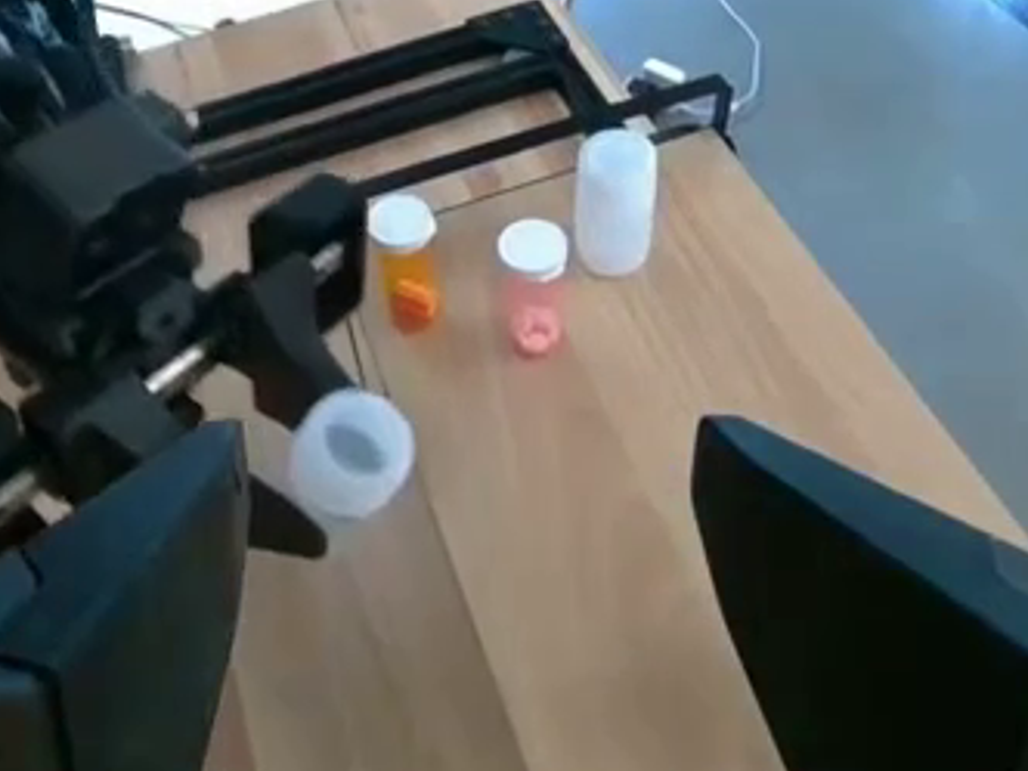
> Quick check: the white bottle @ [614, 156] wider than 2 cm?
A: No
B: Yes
B
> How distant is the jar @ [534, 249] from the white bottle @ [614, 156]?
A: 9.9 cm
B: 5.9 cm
B
